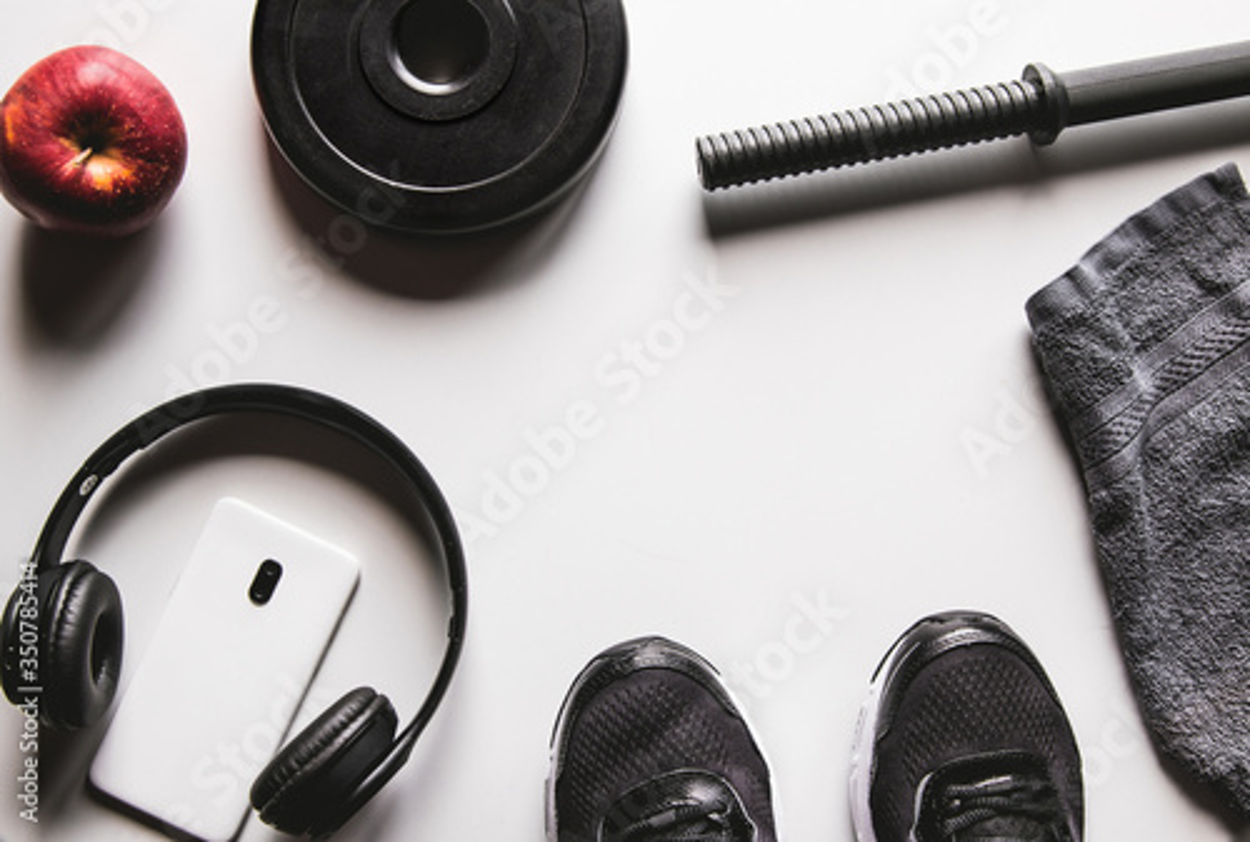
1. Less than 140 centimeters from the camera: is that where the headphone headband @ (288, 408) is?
yes
